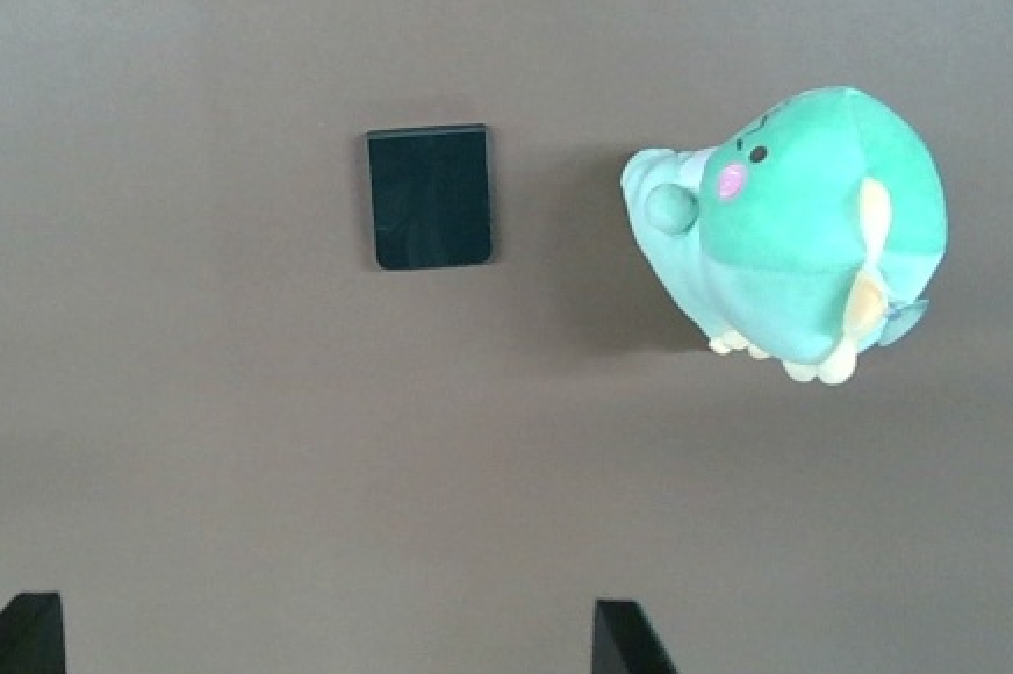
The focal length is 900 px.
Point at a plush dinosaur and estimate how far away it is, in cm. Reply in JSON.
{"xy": [795, 238], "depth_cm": 37.8}
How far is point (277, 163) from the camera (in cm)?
55.3
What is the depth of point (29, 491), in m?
0.601
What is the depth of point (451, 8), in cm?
53.1
